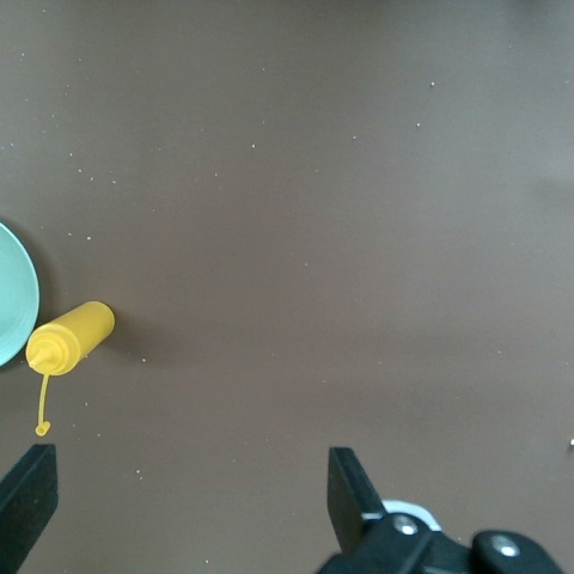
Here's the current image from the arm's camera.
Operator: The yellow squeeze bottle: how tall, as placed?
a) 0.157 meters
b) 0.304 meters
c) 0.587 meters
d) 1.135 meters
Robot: a
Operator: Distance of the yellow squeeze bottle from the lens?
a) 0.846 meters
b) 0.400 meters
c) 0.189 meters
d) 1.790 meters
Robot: b
